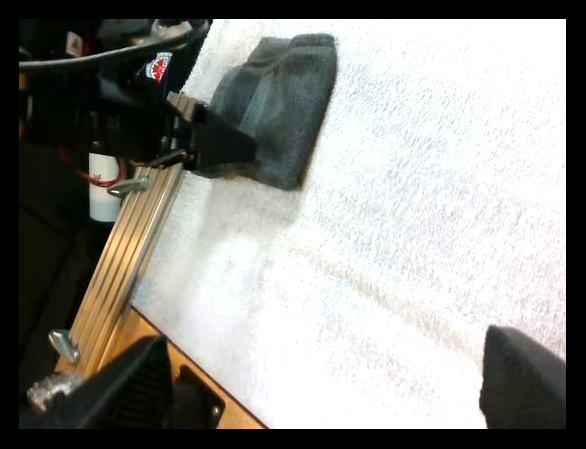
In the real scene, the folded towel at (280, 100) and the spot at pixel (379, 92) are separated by 4.7 inches, point to point.
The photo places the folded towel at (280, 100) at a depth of 22.6 inches.
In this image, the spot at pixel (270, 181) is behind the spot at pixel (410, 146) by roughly 3.0 inches.
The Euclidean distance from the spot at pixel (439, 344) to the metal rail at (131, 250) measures 18.5 inches.
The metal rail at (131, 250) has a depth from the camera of 28.8 inches.
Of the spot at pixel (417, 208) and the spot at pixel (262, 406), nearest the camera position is the spot at pixel (417, 208).
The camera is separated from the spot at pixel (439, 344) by 16.5 inches.
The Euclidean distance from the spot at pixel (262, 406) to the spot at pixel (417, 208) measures 9.9 inches.
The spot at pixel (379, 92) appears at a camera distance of 20.0 inches.
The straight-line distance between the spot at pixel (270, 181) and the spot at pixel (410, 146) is 6.1 inches.
